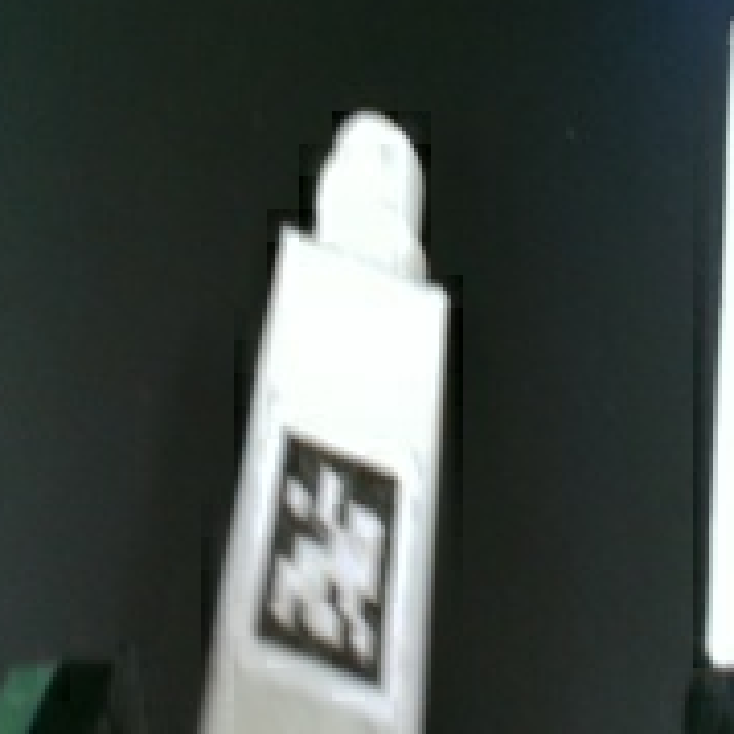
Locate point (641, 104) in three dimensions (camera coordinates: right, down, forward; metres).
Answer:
(0.077, -0.041, 0.181)

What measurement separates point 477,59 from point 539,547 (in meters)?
0.082

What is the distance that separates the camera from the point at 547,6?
189 millimetres

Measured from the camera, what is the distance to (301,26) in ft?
0.577

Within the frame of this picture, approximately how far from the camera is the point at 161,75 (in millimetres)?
165

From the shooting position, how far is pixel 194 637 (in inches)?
4.88

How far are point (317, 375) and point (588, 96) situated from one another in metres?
0.108

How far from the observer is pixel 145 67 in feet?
0.543

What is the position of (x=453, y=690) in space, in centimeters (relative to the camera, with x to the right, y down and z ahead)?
(1.7, 3.6, 12.7)

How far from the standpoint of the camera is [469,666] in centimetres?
12.9

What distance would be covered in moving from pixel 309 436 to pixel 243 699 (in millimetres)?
26

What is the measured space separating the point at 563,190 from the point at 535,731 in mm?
80

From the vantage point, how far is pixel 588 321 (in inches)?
6.18

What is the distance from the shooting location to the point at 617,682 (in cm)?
13.1

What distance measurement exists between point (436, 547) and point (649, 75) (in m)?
0.107

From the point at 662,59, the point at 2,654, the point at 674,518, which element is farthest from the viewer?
the point at 662,59

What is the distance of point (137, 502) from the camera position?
0.131 meters

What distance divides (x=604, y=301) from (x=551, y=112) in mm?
36

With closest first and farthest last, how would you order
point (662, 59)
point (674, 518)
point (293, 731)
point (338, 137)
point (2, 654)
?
point (293, 731)
point (2, 654)
point (674, 518)
point (338, 137)
point (662, 59)

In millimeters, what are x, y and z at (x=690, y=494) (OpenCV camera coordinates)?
(73, 16, 146)

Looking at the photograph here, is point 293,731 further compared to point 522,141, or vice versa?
point 522,141

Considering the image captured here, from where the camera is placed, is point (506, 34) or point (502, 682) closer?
point (502, 682)

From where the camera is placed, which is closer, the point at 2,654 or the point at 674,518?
the point at 2,654
